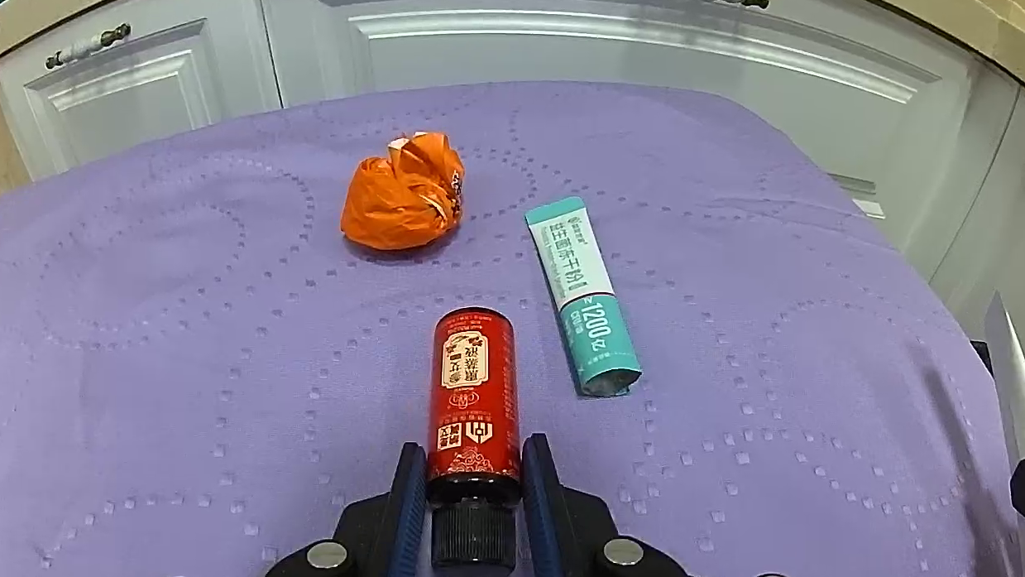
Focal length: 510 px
Question: Could you tell me whether the orange wrapper would fit into a gap 9 cm wide? Reply YES or NO.
Answer: YES.

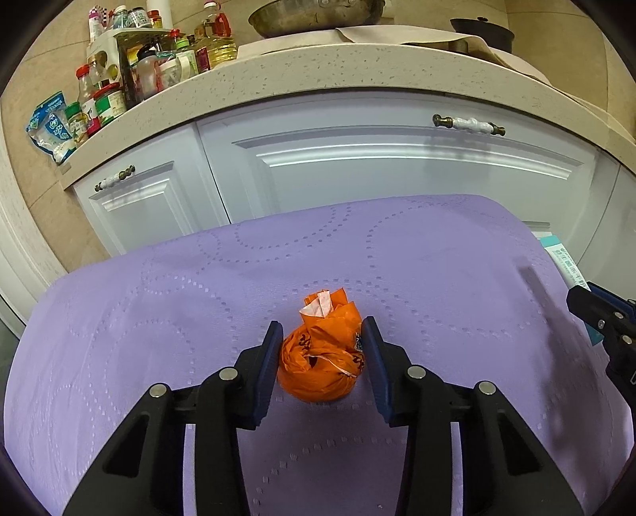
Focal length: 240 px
Question: Could you tell me whether the orange plastic bag would fit into a gap 2 cm wide? Reply YES or NO.
Answer: NO.

